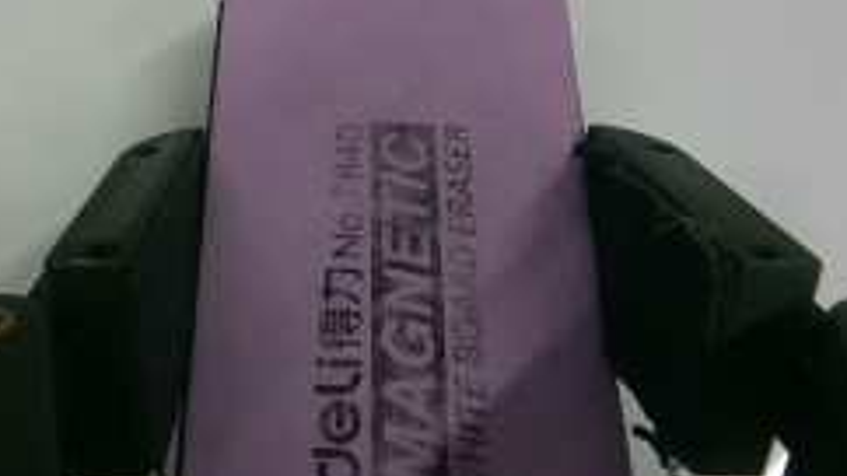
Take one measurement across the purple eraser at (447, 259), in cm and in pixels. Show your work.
True size ≈ 4.3 cm
Edges: (204, 259), (593, 259)
Size in pixels = 593 − 204 = 389 px
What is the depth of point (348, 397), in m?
0.077
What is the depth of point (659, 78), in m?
0.139
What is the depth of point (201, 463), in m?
0.074
